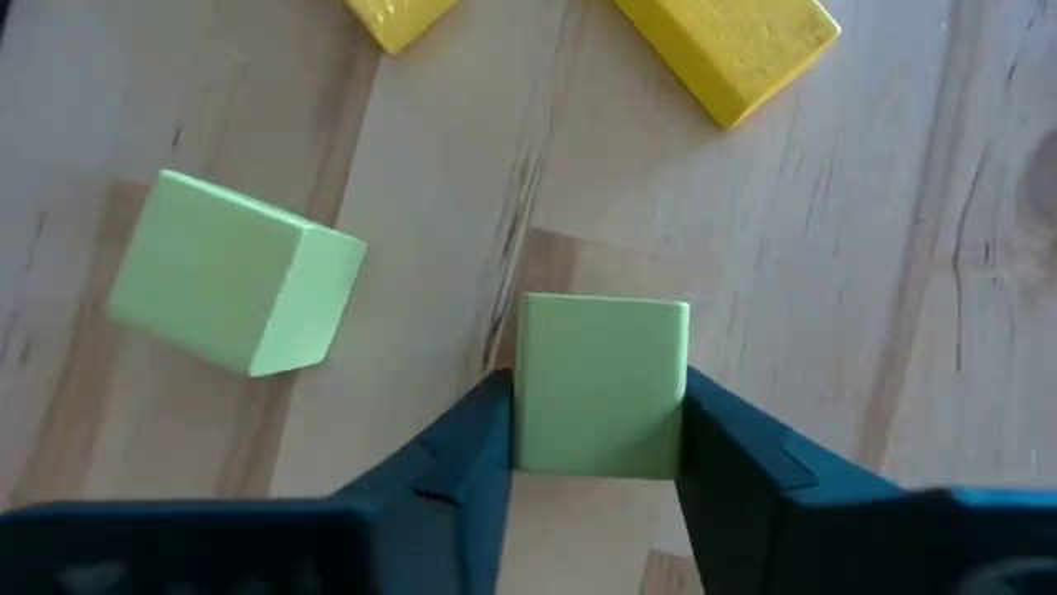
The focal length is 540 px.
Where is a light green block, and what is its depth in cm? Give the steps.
Pixel: (603, 384)
Edges: (594, 474), (605, 298)
Apparent span = sqrt((605 - 594)^2 + (474 - 298)^2) = 176 px
Physical span: about 3.0 cm
Distance = focal length * physical span / apparent span = 540 * 3.0 / 176 = 9.2 cm
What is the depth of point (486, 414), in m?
0.084
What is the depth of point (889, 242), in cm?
11.4
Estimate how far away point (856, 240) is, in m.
0.114
